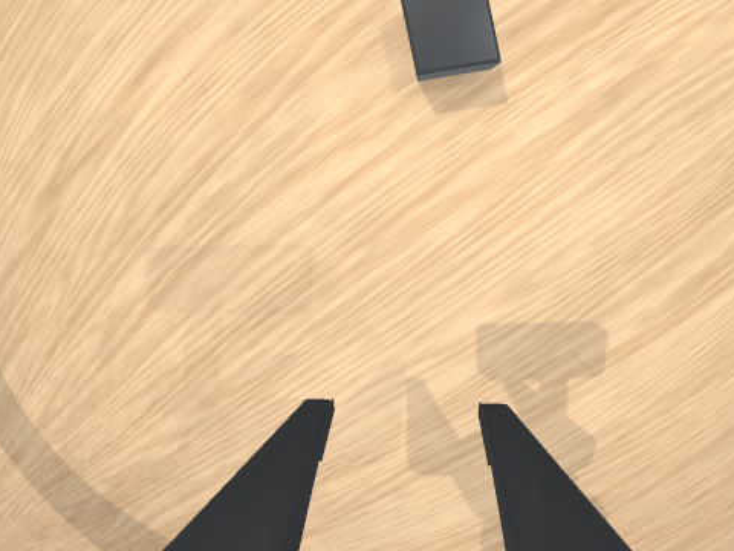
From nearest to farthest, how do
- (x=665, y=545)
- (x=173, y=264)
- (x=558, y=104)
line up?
(x=558, y=104) < (x=173, y=264) < (x=665, y=545)

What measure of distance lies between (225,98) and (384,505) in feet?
0.845

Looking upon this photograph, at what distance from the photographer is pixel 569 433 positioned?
0.799 feet

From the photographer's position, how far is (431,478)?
26.5cm

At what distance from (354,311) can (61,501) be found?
0.363 meters

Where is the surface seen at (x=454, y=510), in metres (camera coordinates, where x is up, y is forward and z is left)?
(-0.154, 0.273, -0.055)

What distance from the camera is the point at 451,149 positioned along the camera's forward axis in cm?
20.0

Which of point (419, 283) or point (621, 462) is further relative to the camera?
point (621, 462)

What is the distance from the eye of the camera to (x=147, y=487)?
12.04 inches

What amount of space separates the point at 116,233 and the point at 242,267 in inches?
3.14

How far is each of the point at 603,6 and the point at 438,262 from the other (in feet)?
0.481

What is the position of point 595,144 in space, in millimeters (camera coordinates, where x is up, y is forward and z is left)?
(61, 190, -105)

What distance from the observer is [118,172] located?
0.733ft

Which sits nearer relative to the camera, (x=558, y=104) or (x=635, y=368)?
(x=558, y=104)

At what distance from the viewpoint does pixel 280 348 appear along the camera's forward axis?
0.245 meters

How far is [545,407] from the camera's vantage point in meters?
0.239

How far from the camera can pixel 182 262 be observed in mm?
236
